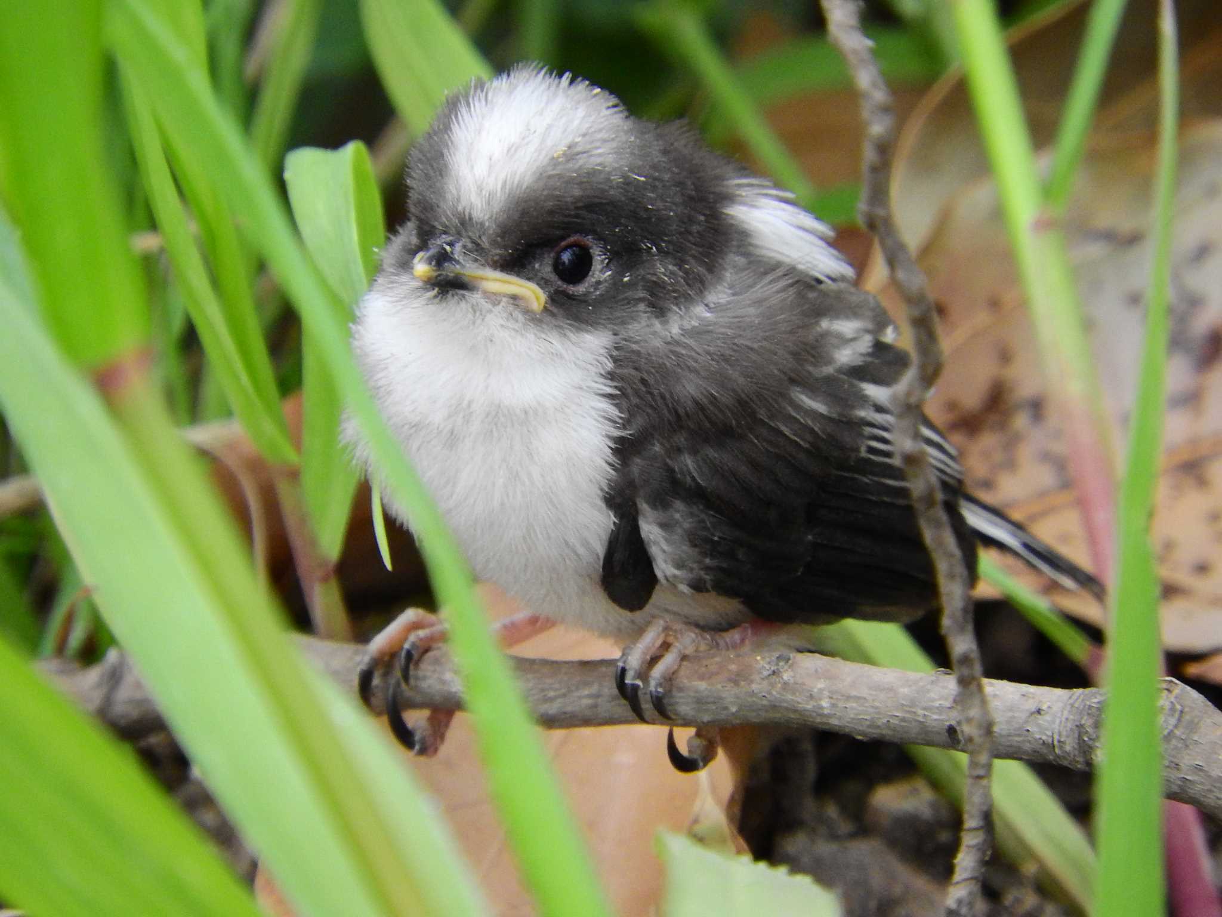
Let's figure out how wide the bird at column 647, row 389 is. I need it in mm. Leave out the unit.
46
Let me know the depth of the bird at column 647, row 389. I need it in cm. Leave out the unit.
13.0
